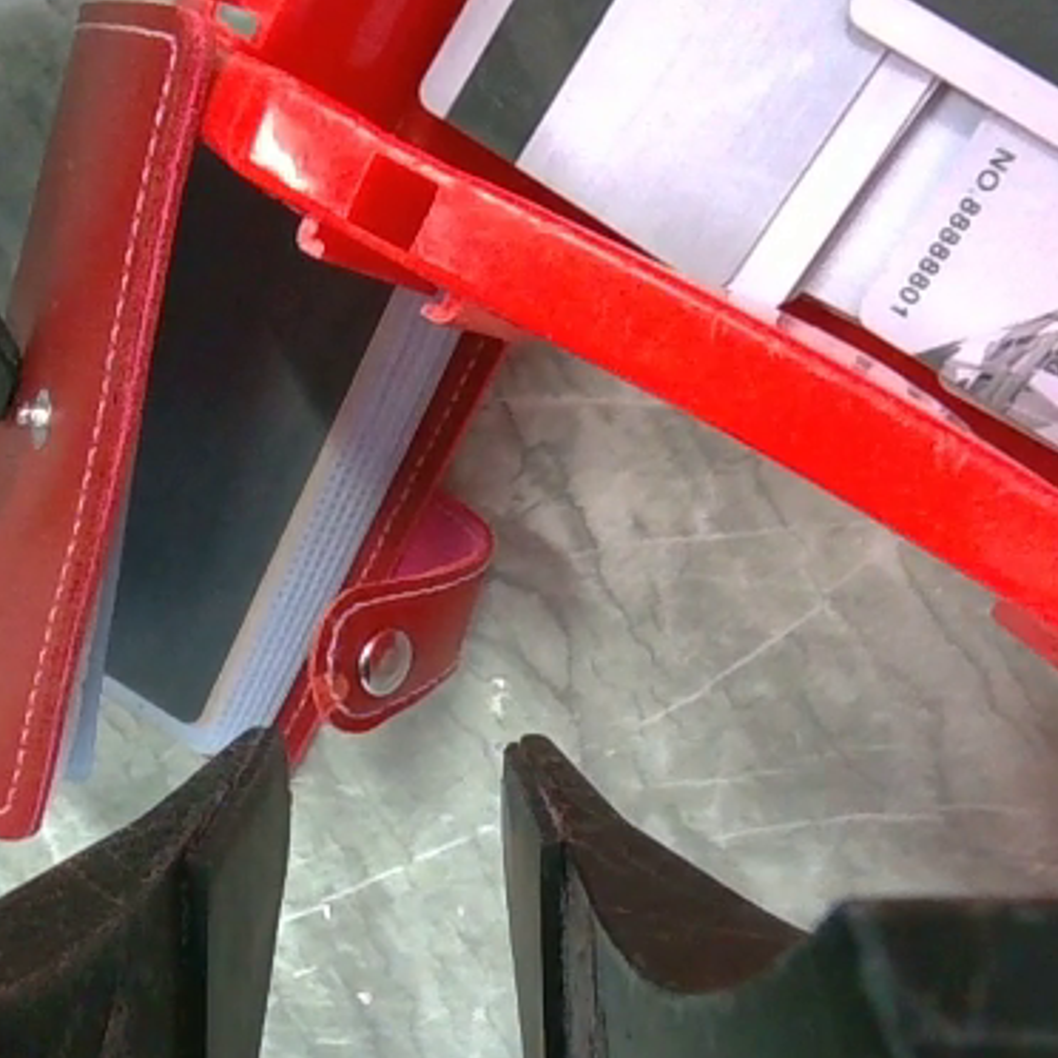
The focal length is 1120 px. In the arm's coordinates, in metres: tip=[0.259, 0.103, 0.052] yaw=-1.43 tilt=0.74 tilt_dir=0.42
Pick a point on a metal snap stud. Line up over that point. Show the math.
Metal snap stud: pixel (388, 661)
Going straight down, the gripper lands at: (481, 671)
Error right in the picture ≈ -0.009 m
Error up in the picture ≈ 0.006 m
Picture right, in the arm's axes = (cos(yaw), sin(yaw)) = (cos(-1.43), sin(-1.43)) = (0.140, -0.990)
Picture up, in the arm's axes = (-sin(yaw), cos(yaw)) = (0.990, 0.140)
Move = error right * picture right + error up * picture up = -0.009 * (0.140, -0.990) + 0.006 * (0.990, 0.140) = (0.005, 0.010) m
New position = tip + move = (0.259, 0.103) + (0.005, 0.010) = (0.264, 0.113) m
Distance to move = sqrt(0.005^2 + 0.010^2) = 0.011 m
Already lined up (within 0.02 m)? 0.011 < 0.02, so yes
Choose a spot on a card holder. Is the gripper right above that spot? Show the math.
Card holder: pixel (1, 610)
Going straight down, the gripper lands at: (481, 671)
Error right in the picture ≈ -0.056 m
Error up in the picture ≈ 0.017 m
Picture right, in the arm's axes = (cos(yaw), sin(yaw)) = (cos(-1.43), sin(-1.43)) = (0.140, -0.990)
Picture up, in the arm's axes = (-sin(yaw), cos(yaw)) = (0.990, 0.140)
Move = error right * picture right + error up * picture up = -0.056 * (0.140, -0.990) + 0.017 * (0.990, 0.140) = (0.009, 0.058) m
New position = tip + move = (0.259, 0.103) + (0.009, 0.058) = (0.268, 0.161) m
Distance to move = sqrt(0.009^2 + 0.058^2) = 0.059 m
Lined up (within 0.02 m)? 0.059 >= 0.02, so no
